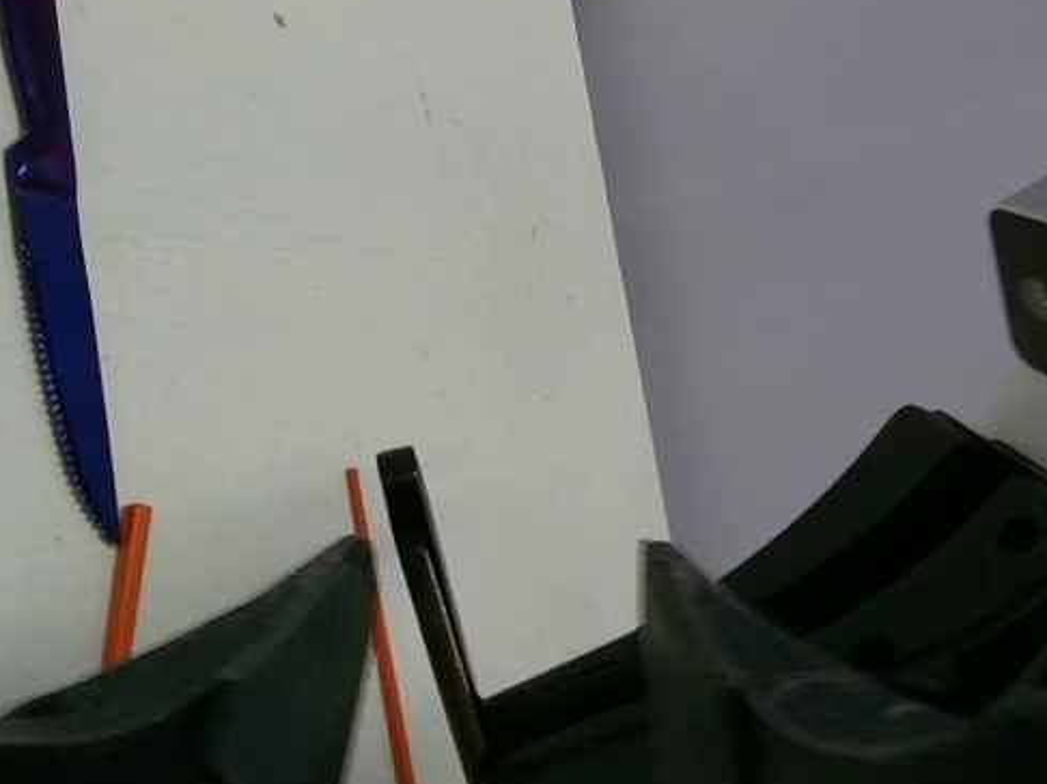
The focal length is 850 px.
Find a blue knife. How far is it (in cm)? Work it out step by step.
Pixel: (50, 261)
Edge pixels: (16, 245), (81, 237)
Size in the image = sqrt((81 - 16)^2 + (245 - 237)^2) = 65 px
Real size: about 1.8 cm
Depth = focal length * real size / size in the image = 850 * 1.8 / 65 = 23.5 cm
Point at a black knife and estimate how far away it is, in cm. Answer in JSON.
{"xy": [425, 606], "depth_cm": 14.5}
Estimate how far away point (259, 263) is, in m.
0.326
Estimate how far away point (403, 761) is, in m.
0.362
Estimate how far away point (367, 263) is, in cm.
38.9
